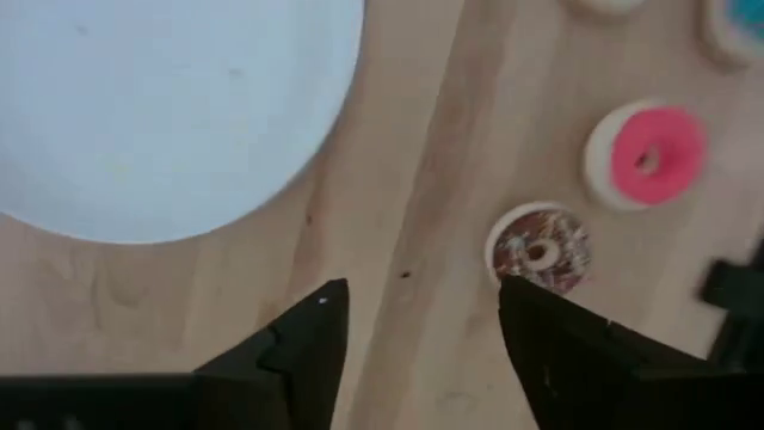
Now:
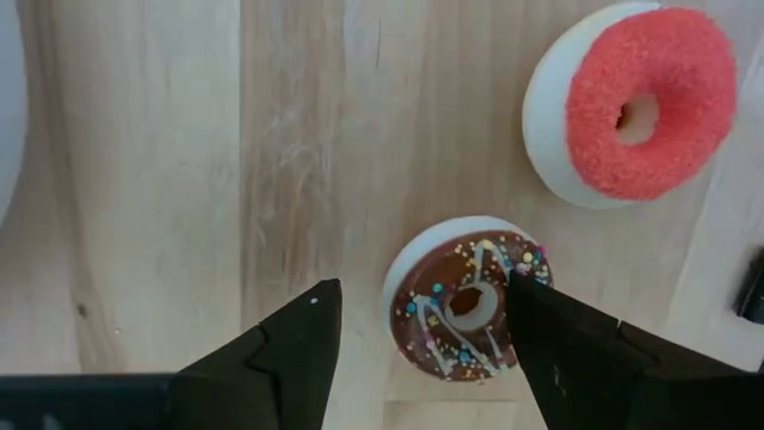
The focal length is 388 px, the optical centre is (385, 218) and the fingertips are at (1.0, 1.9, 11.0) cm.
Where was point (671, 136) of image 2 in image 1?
[667, 172]
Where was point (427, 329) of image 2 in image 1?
[515, 258]
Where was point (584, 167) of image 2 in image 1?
[616, 184]
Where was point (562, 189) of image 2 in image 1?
[603, 192]
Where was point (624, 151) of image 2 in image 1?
[640, 177]
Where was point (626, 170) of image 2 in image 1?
[640, 187]
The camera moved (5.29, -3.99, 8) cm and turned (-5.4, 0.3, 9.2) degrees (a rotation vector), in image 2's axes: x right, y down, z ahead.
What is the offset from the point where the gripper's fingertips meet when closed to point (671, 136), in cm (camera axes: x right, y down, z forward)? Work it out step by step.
In image 1: (667, 172)
Lens distortion: small
With the camera's turn undone = (667, 172) rotated by (5.4, -0.3, -9.2) degrees = (656, 89)
Shift in y = 89 - 136 = -47 px
Pixels from centre = 89 - 218 = -129 px
Depth = (focal length · move down - pixels from centre · move ahead) / shift = (388 · (-3.99) - (-129) · 8) / (-47) = (-1548.12 - (-1032)) / (-47) = -516.12 / (-47) = 11.0 cm
Right of the camera = (x - centre x) · depth / focal length = (671 - 385) · 11.0 / 388 = 8.1 cm
Down from the camera = (y - centre y) · depth / focal length = (136 - 218) · 11.0 / 388 = -2.3 cm
From the fingertips = (right, down, depth) - fingertips = (8.1, -2.3, 11.0) - (1.0, 1.9, 11.0) = (7.1, -4.2, 0.0) cm
Between the fingers? no
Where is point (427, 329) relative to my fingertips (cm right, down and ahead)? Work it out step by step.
In image 1: (515, 258)
Lens distortion: small
With the camera's turn undone = (515, 258) rotated by (5.4, -0.3, -9.2) degrees = (514, 200)
Shift in y = 200 - 329 = -129 px
Pixels from centre = 200 - 218 = -18 px
Depth = (focal length · move down - pixels from centre · move ahead) / shift = (388 · (-3.99) - (-18) · 8) / (-129) = (-1548.12 - (-144)) / (-129) = -1404.12 / (-129) = 10.9 cm
Right of the camera = (x - centre x) · depth / focal length = (427 - 385) · 10.9 / 388 = 1.2 cm
Down from the camera = (y - centre y) · depth / focal length = (329 - 218) · 10.9 / 388 = 3.1 cm
From the fingertips = (right, down, depth) - fingertips = (1.2, 3.1, 10.9) - (1.0, 1.9, 11.0) = (0.2, 1.2, -0.1) cm
Between the fingers? maybe
